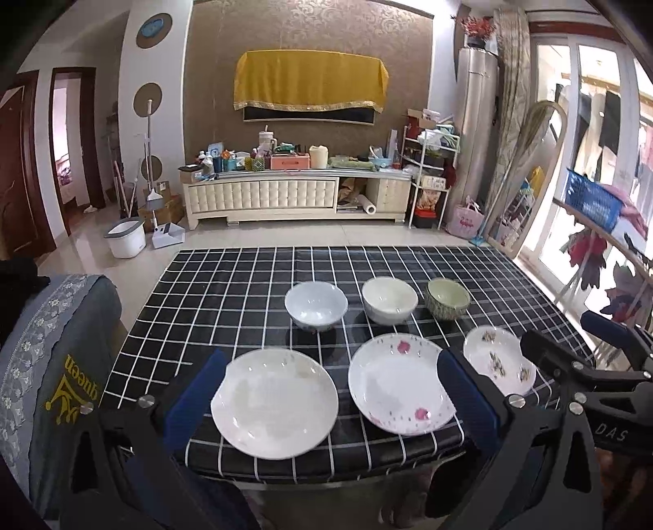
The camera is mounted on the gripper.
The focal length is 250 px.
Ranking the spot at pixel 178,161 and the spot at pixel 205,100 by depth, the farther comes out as the spot at pixel 178,161.
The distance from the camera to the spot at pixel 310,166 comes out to 1.65 meters.
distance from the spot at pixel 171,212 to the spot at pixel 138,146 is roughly 0.75 meters
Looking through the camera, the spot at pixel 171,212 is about 1.65 meters away.
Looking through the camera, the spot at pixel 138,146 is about 1.47 meters away.
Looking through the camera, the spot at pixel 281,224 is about 1.84 meters away.
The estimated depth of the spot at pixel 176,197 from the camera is 1.75 meters.
